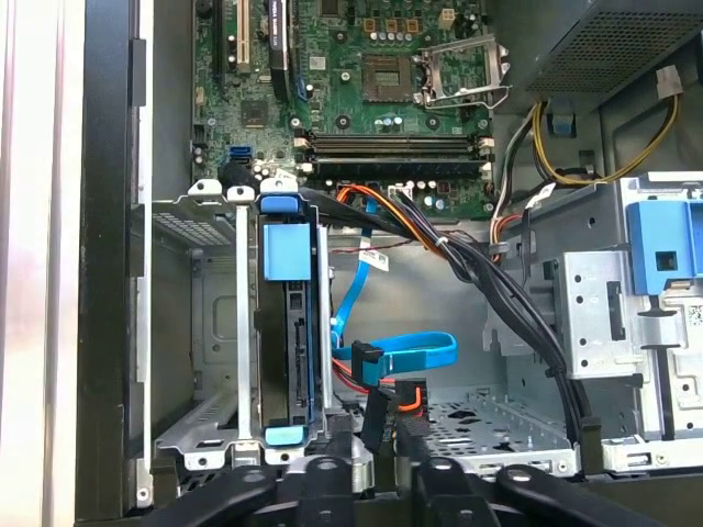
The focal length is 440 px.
Operator: Depth-wise, which is further back, point (685, 282) or point (338, 109)? Tell me briefly.
Robot: The more distant is point (338, 109).
Operator: Depth-wise, which is further back, point (252, 113) or point (676, 261)? Tell me briefly.
Robot: The more distant is point (252, 113).
Operator: the depth at the disk at (294, 331), in centimetres? Tell me briefly.
Robot: Close to 20 cm.
